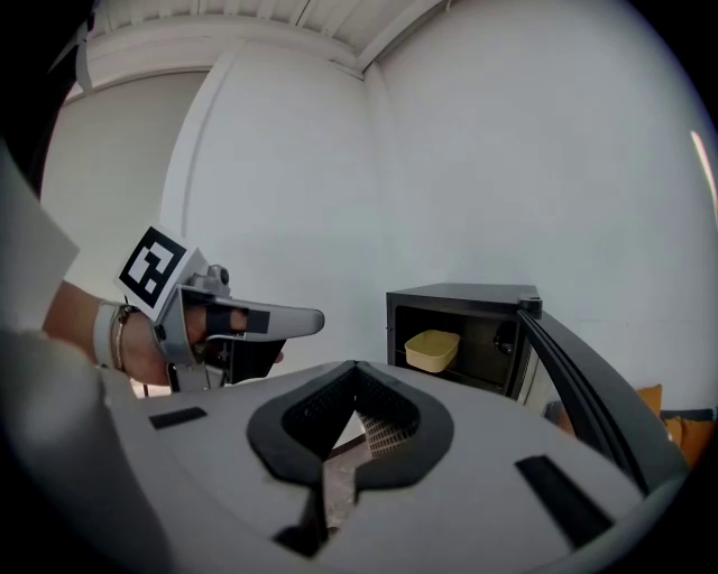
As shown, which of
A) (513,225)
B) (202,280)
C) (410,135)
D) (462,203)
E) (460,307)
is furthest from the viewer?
(410,135)

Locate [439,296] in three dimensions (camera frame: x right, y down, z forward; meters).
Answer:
(0.196, 0.035, 0.391)

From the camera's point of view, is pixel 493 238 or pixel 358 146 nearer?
pixel 493 238

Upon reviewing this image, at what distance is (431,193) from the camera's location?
0.705 meters

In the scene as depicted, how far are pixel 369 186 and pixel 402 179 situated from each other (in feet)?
0.621

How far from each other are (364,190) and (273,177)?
47.7 centimetres

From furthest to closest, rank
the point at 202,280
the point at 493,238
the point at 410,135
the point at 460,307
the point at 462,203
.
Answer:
1. the point at 410,135
2. the point at 462,203
3. the point at 493,238
4. the point at 460,307
5. the point at 202,280

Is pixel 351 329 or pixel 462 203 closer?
pixel 462 203

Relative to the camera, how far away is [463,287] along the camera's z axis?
515mm

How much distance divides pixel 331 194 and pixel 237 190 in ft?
1.377

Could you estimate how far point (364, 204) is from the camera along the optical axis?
0.874 metres

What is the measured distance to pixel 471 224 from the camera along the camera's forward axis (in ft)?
1.933

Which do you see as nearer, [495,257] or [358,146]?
[495,257]

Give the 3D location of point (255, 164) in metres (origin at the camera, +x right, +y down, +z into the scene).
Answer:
(-0.438, -0.498, 0.563)

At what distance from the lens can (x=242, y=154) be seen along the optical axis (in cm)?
52.8

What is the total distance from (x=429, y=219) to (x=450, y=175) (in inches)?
8.69

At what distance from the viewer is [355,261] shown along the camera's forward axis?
84.3 cm

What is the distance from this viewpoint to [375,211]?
36.10 inches

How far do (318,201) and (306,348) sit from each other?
0.667 metres

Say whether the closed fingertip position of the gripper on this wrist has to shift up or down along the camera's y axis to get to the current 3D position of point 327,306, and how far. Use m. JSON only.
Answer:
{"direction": "down", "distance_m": 0.058}

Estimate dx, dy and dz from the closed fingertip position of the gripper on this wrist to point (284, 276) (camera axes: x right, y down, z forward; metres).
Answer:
(-0.296, -0.077, 0.548)

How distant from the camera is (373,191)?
908mm

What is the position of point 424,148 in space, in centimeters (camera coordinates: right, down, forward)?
(32.8, -67.2, 69.1)

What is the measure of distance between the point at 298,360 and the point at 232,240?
560mm

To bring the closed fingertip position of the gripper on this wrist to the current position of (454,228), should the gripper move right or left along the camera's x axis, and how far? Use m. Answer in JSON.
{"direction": "right", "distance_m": 0.413}

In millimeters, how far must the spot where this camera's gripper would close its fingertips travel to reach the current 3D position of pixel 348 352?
779

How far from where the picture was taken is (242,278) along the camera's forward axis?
56.4cm
